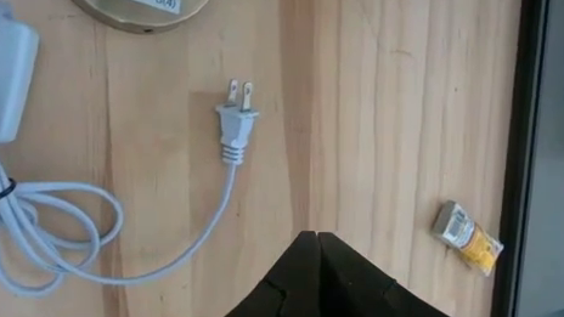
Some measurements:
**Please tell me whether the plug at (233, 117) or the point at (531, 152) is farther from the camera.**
The point at (531, 152)

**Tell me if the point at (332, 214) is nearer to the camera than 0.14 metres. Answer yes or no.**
No

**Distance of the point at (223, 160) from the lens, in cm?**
26.5 centimetres

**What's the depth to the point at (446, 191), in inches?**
14.8 inches

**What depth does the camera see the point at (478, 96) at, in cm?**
38.6 centimetres

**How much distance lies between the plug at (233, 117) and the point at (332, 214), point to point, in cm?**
11.6 centimetres

